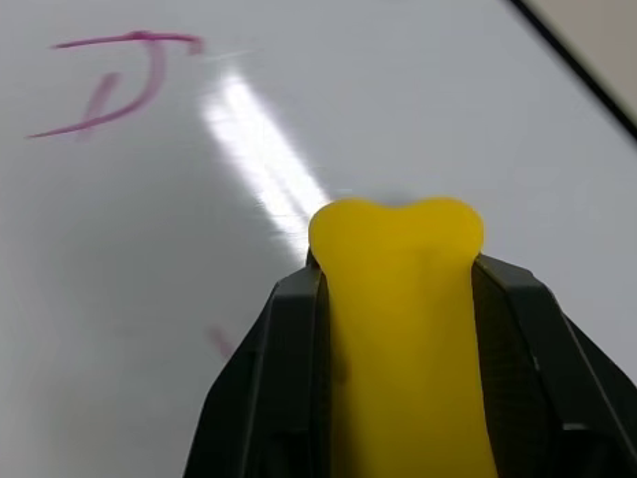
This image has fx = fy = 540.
viewer distance to the point at column 480, row 47: 14.2 centimetres
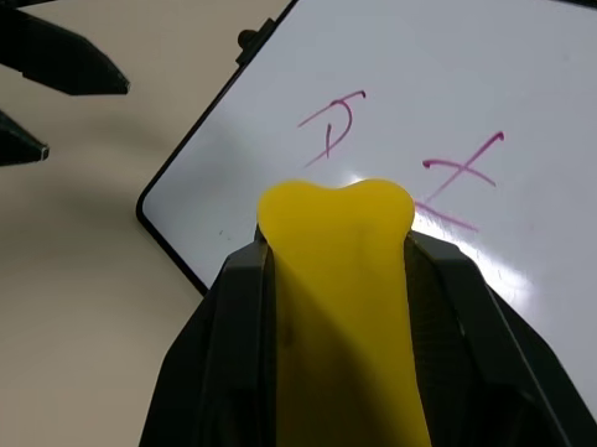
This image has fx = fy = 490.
viewer distance to the point at column 591, row 156: 18.0 centimetres
